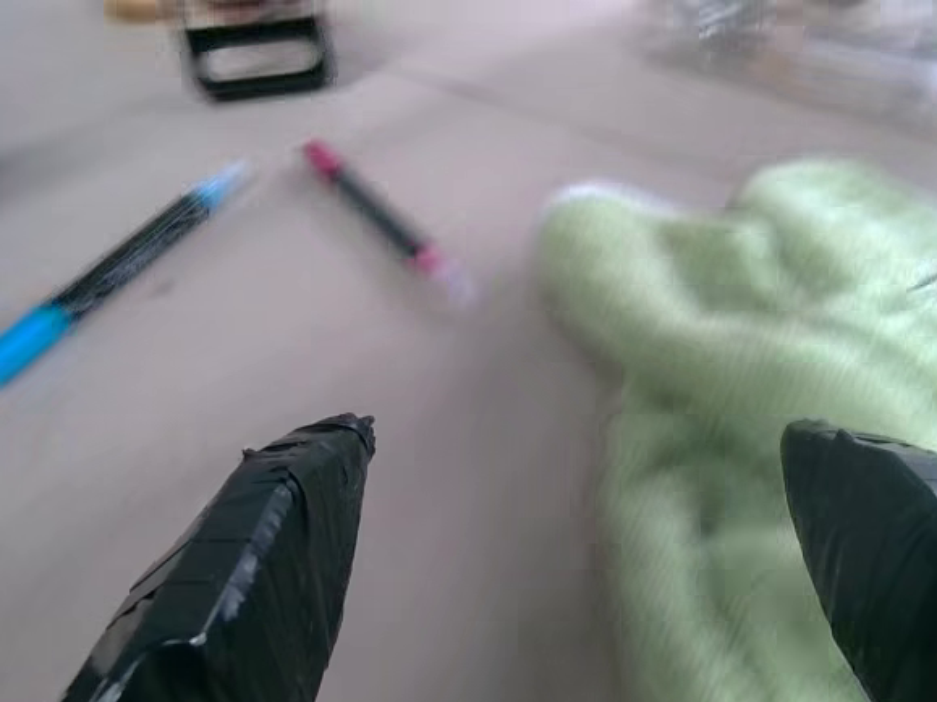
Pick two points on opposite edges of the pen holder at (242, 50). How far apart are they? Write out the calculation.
Real size ≈ 7.9 cm
Edge pixels: (185, 50), (332, 50)
Size in the image = 332 - 185 = 147 px
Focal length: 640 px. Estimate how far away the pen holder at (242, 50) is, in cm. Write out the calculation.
Distance from the camera = focal length * real size / size in the image = 640 * 7.9 / 147 = 34.4 cm
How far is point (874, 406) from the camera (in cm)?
14.0
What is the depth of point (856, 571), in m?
0.078
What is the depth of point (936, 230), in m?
0.221
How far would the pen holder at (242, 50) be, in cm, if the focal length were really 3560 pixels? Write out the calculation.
Distance from the camera = focal length * real size / size in the image = 3560 * 7.9 / 147 = 191.3 cm
